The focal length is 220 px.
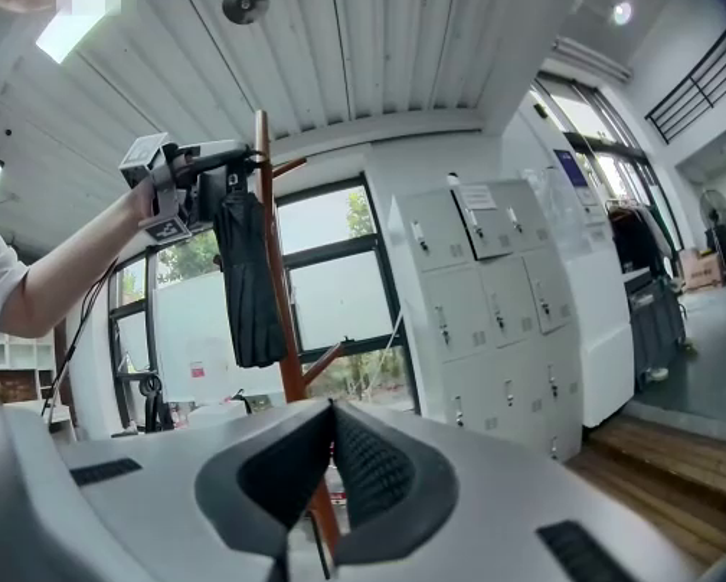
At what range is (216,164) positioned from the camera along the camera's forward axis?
244mm

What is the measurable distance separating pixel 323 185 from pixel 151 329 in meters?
2.441

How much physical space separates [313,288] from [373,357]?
78.6 cm

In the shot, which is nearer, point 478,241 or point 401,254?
point 478,241

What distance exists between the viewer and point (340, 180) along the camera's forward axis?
2010 mm

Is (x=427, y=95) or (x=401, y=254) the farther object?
(x=427, y=95)

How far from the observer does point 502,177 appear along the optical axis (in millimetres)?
1729

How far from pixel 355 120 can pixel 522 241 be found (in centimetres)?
165.5

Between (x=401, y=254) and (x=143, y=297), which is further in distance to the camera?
(x=143, y=297)

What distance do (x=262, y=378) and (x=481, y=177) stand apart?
263.3cm

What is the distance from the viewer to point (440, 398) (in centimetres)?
103.0

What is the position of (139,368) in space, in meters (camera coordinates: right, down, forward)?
(-2.642, 0.948, 1.727)

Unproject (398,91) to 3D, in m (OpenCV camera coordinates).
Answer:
(0.344, -1.668, 1.453)

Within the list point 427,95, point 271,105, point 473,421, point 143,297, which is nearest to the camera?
point 473,421

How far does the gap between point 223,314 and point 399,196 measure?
5.852 ft

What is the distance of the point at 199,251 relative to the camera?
190.5 cm

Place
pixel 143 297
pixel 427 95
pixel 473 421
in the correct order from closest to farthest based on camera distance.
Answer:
1. pixel 473 421
2. pixel 427 95
3. pixel 143 297

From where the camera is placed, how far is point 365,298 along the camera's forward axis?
6.024 ft

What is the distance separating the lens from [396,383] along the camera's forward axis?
5.920 feet

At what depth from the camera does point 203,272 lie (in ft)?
6.141

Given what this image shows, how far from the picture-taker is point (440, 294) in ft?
3.428

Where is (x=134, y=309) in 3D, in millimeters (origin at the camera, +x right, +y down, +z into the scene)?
(-2700, 224, 1775)

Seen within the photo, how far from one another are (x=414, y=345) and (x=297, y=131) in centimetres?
200.5
